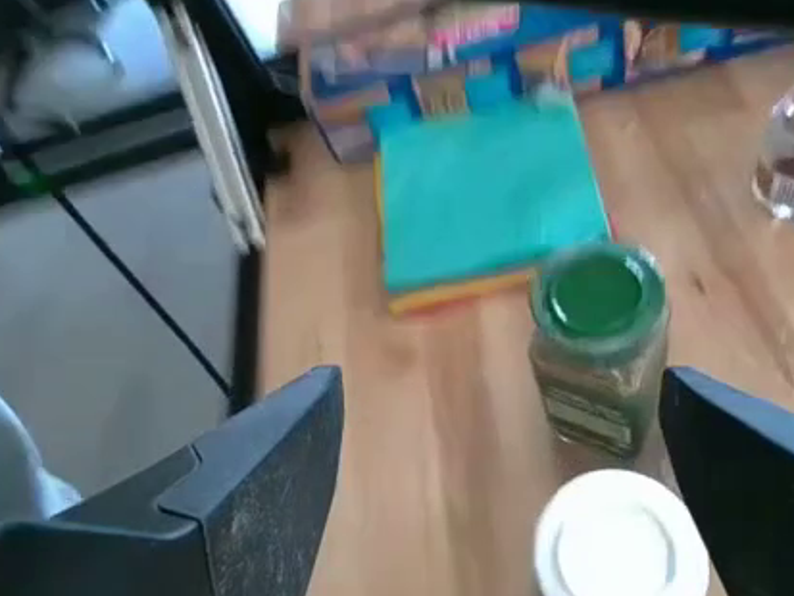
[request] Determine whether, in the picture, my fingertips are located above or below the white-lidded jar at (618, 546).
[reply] above
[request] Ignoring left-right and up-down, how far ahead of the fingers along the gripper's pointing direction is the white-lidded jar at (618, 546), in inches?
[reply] 1.3
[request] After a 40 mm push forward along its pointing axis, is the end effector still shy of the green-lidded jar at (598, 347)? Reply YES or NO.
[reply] YES
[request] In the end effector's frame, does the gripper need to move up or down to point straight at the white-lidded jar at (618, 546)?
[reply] down
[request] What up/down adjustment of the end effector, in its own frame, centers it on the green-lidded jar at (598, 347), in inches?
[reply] 1.3 down
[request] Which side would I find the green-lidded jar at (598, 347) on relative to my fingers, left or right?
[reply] right
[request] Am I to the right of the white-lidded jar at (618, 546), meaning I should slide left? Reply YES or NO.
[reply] NO
